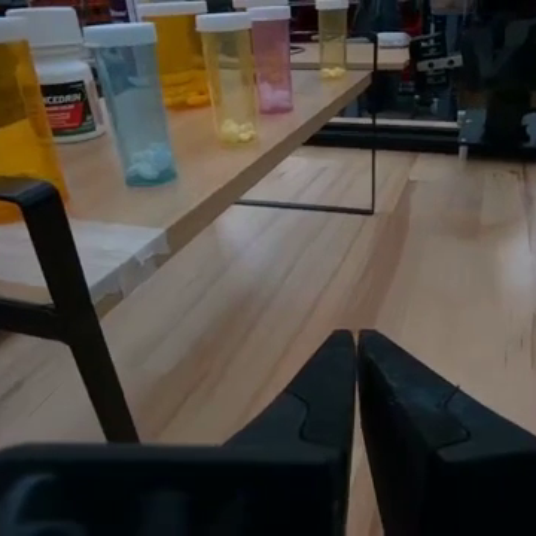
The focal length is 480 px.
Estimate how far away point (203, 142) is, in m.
0.264
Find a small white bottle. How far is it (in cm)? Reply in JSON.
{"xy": [67, 84], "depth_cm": 26.0}
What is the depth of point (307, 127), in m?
0.300
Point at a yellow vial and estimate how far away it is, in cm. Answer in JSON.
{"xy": [222, 27], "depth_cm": 22.4}
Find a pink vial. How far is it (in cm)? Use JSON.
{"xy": [273, 32], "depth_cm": 29.2}
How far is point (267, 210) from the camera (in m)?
0.549
